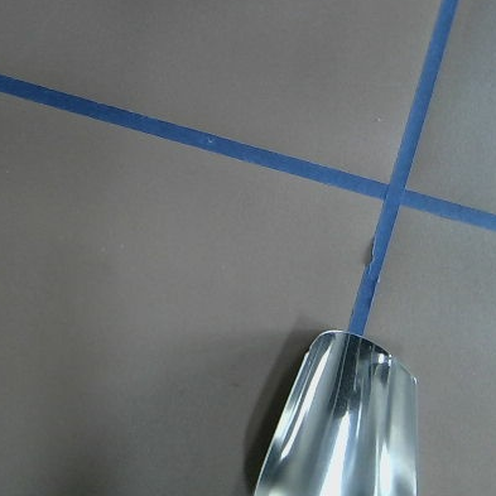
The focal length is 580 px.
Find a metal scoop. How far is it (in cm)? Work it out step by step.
Pixel: (346, 436)
Edge pixels: (283, 413), (415, 413)
Span in the image = 415 - 283 = 132 px
Real span ≈ 8.1 cm
Distance = focal length × real span / span in the image = 580 × 8.1 / 132 = 35.6 cm
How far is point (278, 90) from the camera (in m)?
0.355
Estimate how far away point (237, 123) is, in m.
0.354
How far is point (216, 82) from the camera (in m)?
0.353
